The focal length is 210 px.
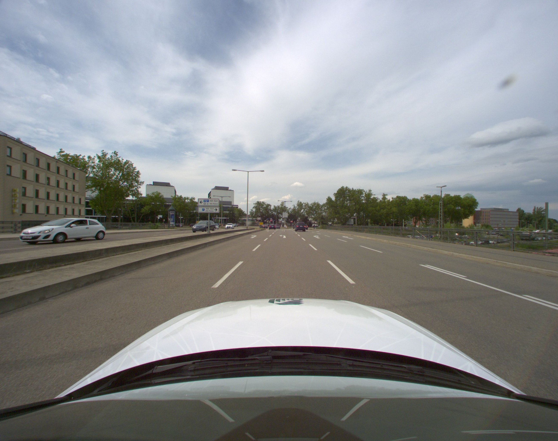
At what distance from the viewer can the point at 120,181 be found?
6066cm

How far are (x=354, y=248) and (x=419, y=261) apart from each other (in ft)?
13.2

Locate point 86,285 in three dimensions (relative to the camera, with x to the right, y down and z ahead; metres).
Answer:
(-4.76, 1.59, 5.05)

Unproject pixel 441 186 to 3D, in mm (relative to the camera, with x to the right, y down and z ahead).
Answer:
(22332, -4580, 29463)

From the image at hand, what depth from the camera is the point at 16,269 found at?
485 centimetres

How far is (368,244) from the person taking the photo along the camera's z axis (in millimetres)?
14747

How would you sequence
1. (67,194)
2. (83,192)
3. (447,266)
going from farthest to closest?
(83,192) → (67,194) → (447,266)

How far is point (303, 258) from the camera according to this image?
858cm

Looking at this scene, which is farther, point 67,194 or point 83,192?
point 83,192

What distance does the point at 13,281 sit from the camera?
14.2 ft

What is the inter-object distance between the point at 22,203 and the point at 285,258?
49.5 m

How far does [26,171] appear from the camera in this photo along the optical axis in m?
34.7

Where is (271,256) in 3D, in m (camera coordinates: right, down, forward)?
(-0.51, 1.61, 9.11)

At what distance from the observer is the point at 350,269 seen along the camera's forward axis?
6.61 m

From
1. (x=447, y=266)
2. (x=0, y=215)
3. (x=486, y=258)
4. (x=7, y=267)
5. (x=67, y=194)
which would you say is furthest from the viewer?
(x=67, y=194)

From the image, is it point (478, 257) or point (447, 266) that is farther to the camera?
point (478, 257)

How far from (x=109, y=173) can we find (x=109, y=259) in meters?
68.9

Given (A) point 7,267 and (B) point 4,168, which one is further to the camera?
(B) point 4,168

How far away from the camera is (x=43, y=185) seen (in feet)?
127

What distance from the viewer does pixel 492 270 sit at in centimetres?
711

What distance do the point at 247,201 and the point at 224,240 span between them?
2067cm

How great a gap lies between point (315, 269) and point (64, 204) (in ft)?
203

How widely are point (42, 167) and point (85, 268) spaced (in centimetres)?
5211
